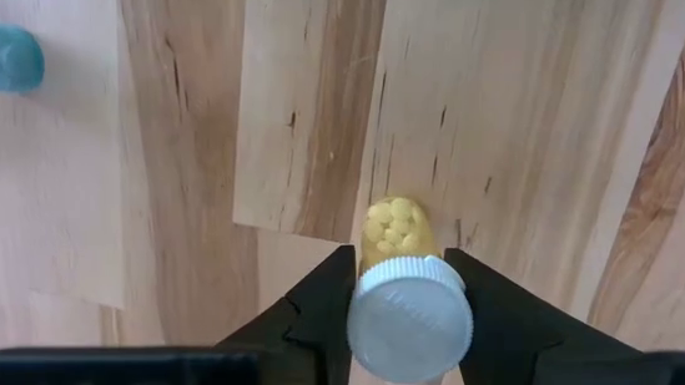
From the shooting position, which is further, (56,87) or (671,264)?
(56,87)

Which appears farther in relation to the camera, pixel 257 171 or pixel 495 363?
pixel 257 171

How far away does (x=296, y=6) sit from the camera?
0.13 m

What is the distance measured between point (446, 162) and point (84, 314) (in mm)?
161

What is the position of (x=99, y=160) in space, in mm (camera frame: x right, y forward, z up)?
(-89, 153, 12)

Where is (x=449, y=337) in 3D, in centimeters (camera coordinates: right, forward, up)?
(2.0, 7.5, -2.8)

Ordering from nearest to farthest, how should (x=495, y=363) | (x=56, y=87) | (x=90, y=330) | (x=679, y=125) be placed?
1. (x=495, y=363)
2. (x=679, y=125)
3. (x=56, y=87)
4. (x=90, y=330)

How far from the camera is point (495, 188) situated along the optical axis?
12.9 centimetres

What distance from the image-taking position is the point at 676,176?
11.8 cm

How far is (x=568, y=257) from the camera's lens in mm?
131

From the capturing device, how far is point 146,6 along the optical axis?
0.14 meters

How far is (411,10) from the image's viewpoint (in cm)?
12.1

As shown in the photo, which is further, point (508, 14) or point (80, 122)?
point (80, 122)

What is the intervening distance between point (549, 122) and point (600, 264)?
0.05 metres

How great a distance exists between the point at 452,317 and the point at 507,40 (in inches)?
3.40

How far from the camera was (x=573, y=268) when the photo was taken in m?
0.13

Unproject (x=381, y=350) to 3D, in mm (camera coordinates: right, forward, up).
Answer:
(8, 77, -31)

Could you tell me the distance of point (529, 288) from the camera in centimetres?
13.6

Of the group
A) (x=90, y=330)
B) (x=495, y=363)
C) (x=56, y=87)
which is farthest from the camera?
(x=90, y=330)

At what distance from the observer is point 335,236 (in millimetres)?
144

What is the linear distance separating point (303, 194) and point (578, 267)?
0.318 ft

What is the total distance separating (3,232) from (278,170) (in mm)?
121

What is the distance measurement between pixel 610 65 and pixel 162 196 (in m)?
0.15
